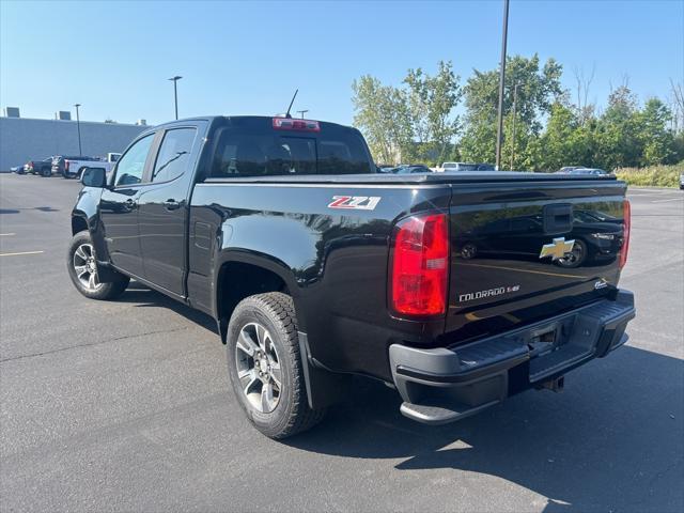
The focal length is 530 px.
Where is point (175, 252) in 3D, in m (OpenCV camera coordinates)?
(-1.35, -0.03, 4.29)

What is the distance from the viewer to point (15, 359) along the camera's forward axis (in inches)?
175

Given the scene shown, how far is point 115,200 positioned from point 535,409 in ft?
14.0

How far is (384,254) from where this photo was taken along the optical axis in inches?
97.3

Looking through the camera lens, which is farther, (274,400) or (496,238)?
(274,400)

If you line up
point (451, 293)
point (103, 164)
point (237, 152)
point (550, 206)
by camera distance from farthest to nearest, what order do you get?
point (103, 164)
point (237, 152)
point (550, 206)
point (451, 293)

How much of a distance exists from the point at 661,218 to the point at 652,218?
0.29m

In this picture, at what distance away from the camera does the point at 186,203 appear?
4.04 meters

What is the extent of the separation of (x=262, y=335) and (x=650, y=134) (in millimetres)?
58235

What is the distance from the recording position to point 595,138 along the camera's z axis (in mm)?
50250

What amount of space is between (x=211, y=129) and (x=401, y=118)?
48.4 meters

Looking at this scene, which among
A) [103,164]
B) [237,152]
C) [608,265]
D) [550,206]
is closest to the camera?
[550,206]

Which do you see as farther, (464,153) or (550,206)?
(464,153)

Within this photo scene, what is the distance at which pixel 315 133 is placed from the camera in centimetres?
474

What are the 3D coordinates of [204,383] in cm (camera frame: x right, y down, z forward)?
(-106, 98, 408)

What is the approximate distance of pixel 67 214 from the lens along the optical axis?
1667cm

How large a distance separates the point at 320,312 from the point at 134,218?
285 cm

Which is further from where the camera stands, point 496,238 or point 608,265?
point 608,265

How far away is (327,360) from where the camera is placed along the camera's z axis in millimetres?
2838

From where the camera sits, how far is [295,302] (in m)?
2.96

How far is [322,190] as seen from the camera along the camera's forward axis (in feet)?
9.32

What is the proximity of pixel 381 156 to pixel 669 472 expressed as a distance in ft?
172

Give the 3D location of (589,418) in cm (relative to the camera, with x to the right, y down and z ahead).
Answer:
(171, 112, 364)
